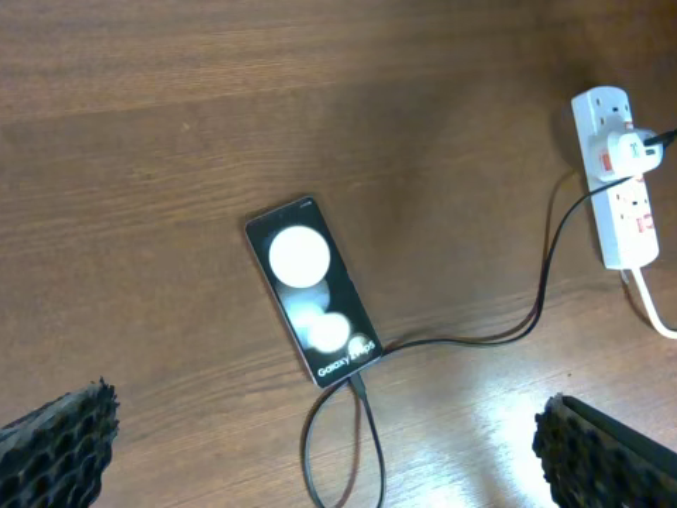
### Using depth, how far is the surface at (476, 37) from the surface at (265, 191)?
[A] 15.6 cm [B] 29.3 cm
B

### Using depth, how far is the surface at (337, 243) from the surface at (246, 466)?
[A] 31.1 cm [B] 21.5 cm
B

### Using depth, how far is the surface at (96, 435) from the surface at (153, 281)?
[A] 15.6 cm [B] 31.8 cm
B

### Can you tell if the surface at (265, 191) is closer to the camera than the surface at (476, 37)?
[A] No [B] Yes
B

### How far back from the lens is the surface at (96, 435)?
[A] 12.5 cm [B] 8.8 cm [C] 17.6 cm [D] 6.3 cm
B

